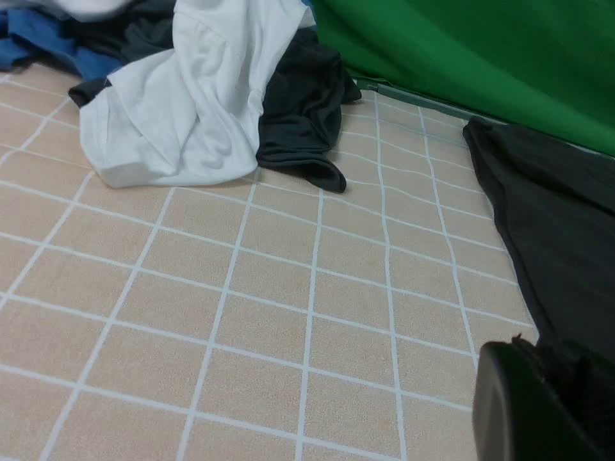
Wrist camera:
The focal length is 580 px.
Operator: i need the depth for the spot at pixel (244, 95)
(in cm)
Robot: It's 44.9 cm away.
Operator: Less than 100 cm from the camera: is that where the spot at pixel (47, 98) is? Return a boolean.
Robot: True
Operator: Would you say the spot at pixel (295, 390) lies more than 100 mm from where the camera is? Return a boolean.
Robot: True
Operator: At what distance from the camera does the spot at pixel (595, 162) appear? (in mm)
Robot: Roughly 607 mm.
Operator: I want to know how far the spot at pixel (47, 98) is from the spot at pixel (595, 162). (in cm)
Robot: It's about 52.7 cm.
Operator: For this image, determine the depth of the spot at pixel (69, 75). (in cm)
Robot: Looks like 49.2 cm.
